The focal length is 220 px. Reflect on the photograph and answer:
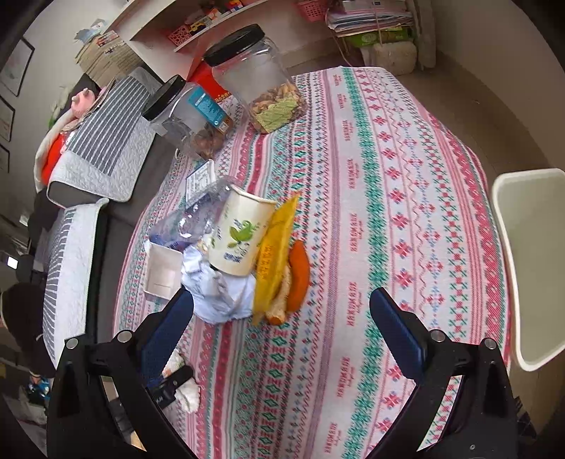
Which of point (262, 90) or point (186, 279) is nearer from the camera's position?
point (186, 279)

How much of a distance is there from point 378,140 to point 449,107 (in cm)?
57.7

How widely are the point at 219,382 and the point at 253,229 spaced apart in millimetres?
188

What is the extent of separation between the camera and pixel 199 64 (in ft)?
2.500

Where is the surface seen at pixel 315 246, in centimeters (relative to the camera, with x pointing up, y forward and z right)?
(-1.7, 22.4, 3.3)

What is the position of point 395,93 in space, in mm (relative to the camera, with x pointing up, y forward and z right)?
(214, 257, 176)

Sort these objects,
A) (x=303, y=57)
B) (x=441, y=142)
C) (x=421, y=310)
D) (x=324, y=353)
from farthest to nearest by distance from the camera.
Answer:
(x=303, y=57), (x=441, y=142), (x=324, y=353), (x=421, y=310)

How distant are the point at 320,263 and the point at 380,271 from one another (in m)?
0.061

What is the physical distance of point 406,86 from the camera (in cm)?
57.4

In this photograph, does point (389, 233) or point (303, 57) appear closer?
point (389, 233)

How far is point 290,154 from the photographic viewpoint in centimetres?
29.4

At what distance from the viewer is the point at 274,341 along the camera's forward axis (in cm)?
20.2

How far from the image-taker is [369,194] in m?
0.216

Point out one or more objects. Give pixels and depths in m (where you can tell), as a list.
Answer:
- white waste bin [530, 261]
- yellow packet [275, 251]: 0.193 m
- paper cup [240, 237]: 0.193 m

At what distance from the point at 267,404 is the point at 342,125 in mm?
355

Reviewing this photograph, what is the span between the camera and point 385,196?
20.7cm

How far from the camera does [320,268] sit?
21.3cm

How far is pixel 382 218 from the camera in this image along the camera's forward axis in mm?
201
